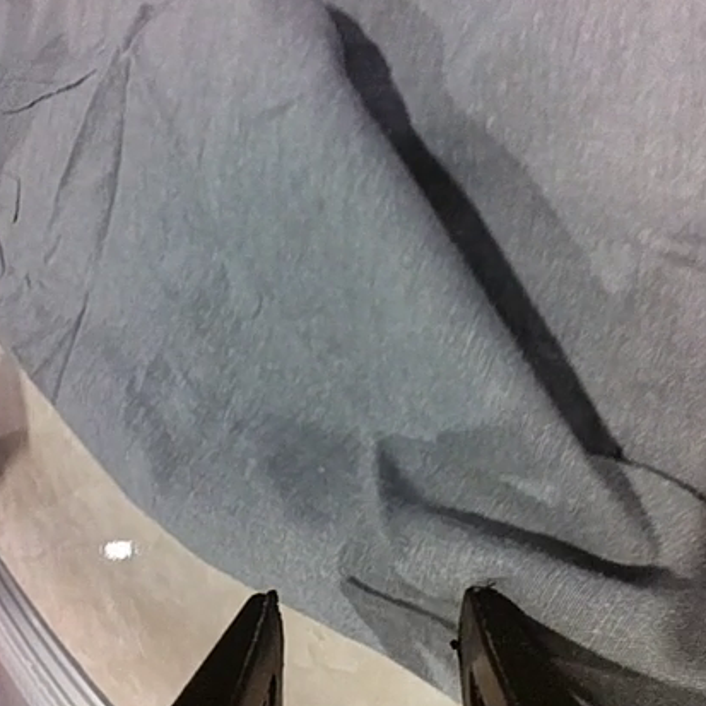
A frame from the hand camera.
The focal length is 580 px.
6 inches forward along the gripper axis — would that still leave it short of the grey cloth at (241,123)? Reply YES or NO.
NO
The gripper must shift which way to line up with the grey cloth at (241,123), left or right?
left
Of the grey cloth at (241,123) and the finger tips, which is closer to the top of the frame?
the grey cloth at (241,123)
